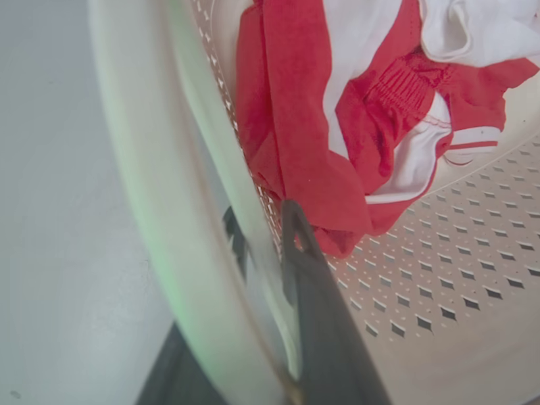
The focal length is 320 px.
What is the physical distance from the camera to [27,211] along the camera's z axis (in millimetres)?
336

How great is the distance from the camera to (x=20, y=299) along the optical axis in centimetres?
35.4

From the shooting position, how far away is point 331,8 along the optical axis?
16.1cm

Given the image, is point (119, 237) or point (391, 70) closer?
point (391, 70)

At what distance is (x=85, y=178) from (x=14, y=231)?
0.306 feet

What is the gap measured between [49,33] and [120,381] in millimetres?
399

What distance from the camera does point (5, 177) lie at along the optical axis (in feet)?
1.08

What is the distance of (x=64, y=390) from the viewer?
15.36 inches

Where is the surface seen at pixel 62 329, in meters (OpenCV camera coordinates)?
(-0.236, 0.144, 0.370)

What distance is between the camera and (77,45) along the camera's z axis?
309mm

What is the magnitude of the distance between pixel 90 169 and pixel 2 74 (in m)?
0.12

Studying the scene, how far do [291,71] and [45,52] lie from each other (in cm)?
28.6

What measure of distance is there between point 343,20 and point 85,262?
1.146ft

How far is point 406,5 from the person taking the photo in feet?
0.56

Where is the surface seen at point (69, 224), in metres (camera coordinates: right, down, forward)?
(-0.214, 0.023, 0.346)

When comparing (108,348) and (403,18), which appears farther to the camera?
(108,348)

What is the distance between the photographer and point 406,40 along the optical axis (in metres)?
0.18

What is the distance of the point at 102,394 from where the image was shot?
1.317 ft

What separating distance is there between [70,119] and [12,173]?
8.2 centimetres

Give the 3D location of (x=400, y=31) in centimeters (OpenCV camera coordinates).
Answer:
(7.4, -9.7, 17.7)

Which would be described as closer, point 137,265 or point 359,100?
point 359,100
